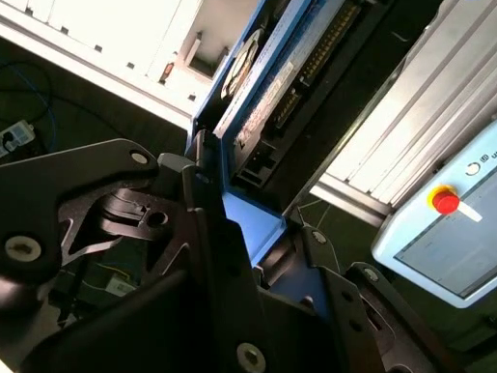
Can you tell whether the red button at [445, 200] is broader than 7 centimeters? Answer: no
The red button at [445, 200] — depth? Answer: 47.7 centimeters
